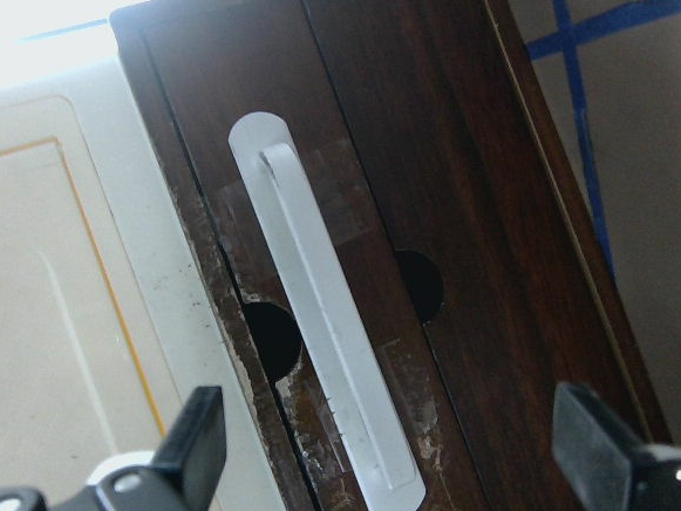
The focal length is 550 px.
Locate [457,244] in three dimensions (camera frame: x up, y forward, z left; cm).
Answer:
(0.6, 27.9, -6.0)

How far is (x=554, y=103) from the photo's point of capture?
0.949 feet

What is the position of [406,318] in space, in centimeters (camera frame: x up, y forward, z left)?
(-3.1, 27.0, -3.2)

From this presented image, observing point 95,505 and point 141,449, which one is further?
point 141,449

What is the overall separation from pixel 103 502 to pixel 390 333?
188 millimetres

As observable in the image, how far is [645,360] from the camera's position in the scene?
0.300 m

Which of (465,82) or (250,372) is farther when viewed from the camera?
(465,82)

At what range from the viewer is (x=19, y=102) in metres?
0.246

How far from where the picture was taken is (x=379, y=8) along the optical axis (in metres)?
0.279

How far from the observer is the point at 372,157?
0.273m

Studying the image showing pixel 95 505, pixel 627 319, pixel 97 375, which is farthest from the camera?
pixel 627 319

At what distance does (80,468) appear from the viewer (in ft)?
0.790

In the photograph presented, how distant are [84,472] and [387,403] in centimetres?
13.6

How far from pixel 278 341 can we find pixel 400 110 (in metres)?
0.130

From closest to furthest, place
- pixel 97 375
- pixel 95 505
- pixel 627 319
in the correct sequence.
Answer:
pixel 95 505 → pixel 97 375 → pixel 627 319

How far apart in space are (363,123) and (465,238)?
0.078m

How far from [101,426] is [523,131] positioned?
0.252 meters

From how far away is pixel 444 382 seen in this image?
10.70 inches

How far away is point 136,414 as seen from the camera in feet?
0.811

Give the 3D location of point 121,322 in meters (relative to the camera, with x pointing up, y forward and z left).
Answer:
(-0.030, 0.249, 0.099)

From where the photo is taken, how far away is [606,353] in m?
0.291

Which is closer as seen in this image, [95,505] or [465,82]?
[95,505]

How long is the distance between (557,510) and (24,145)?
0.312 metres
